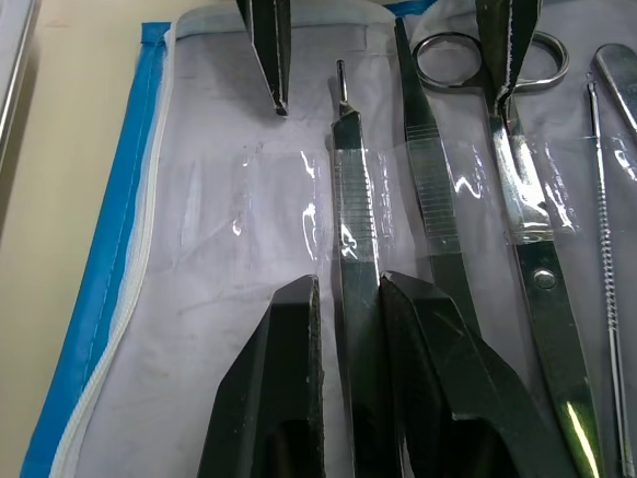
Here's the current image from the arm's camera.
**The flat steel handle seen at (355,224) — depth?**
The depth of the flat steel handle seen at (355,224) is 4.3 in.

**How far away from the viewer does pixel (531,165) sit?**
In this image, the depth of pixel (531,165) is roughly 4.5 in.

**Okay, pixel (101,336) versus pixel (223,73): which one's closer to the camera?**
Of pixel (223,73) and pixel (101,336), the one nearer the lens is pixel (101,336).

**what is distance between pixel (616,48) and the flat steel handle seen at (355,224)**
The direct distance between pixel (616,48) and the flat steel handle seen at (355,224) works out to 3.8 in.

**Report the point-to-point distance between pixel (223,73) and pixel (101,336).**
Taking depth into account, pixel (223,73) and pixel (101,336) are 3.5 in apart.

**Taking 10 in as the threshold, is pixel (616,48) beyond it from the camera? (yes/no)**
No.

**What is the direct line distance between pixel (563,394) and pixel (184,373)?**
The estimated distance from pixel (184,373) to pixel (563,394) is 3.2 in.

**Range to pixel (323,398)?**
From where the picture was taken, pixel (323,398) is about 3.6 in away.

